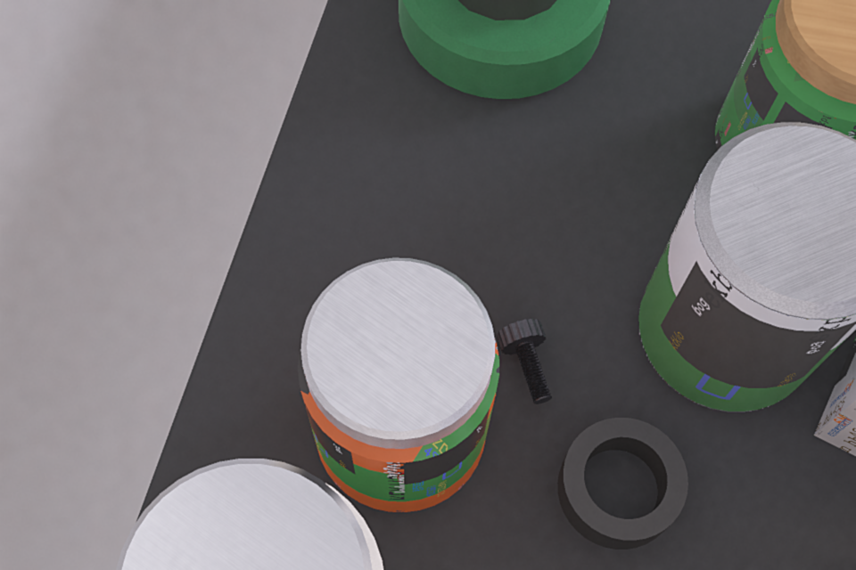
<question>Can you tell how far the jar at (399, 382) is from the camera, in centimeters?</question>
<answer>approximately 35.7 cm</answer>
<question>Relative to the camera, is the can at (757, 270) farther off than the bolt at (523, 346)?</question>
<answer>no</answer>
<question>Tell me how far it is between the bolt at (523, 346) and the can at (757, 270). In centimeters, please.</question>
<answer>approximately 11.9 cm</answer>
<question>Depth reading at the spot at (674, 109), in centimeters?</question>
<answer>approximately 51.9 cm</answer>
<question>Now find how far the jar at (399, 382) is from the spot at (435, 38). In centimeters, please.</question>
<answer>approximately 19.6 cm</answer>
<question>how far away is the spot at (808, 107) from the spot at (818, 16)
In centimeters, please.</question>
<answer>approximately 3.4 cm</answer>
